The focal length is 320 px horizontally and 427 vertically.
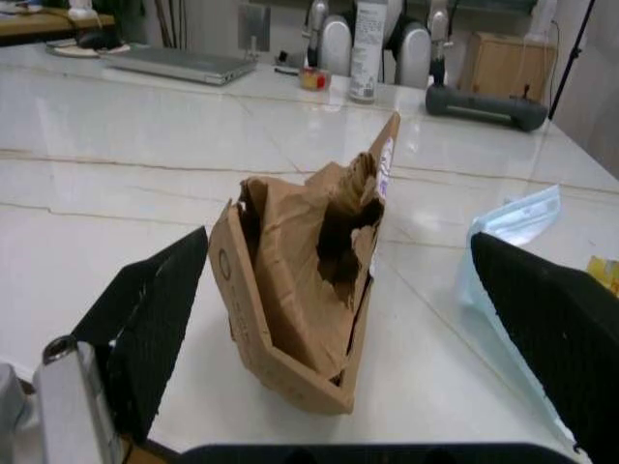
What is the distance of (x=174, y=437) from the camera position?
16.7 centimetres

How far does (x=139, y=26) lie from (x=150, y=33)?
0.106 metres

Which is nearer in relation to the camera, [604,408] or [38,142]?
[604,408]

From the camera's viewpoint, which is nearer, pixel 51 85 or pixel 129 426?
pixel 129 426

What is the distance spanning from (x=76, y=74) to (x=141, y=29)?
2.501 metres

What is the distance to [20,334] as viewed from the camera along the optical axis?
0.673 ft

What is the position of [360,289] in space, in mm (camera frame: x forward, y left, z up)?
(201, -34, -27)

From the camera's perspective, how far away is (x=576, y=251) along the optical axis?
1.021 feet

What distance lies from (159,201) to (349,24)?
0.735m

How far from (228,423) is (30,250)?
0.221 meters

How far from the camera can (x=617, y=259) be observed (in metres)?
0.307

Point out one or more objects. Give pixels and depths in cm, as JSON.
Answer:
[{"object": "cardboard", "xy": [300, 289], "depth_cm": 16.0}]

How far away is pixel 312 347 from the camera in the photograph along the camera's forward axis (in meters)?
0.154

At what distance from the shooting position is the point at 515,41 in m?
1.693

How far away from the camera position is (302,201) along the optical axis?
0.545 ft

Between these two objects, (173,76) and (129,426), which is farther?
(173,76)

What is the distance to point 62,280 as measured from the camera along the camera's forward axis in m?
0.241

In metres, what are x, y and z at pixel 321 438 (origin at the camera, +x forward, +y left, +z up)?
(0.171, -0.008, -0.084)
